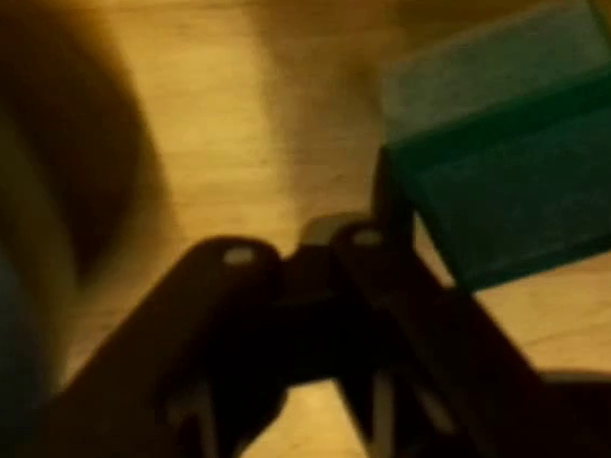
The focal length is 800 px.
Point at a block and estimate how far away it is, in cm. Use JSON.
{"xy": [528, 136], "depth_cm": 13.0}
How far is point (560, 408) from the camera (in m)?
0.078
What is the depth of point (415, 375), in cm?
9.0
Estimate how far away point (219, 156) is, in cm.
19.9
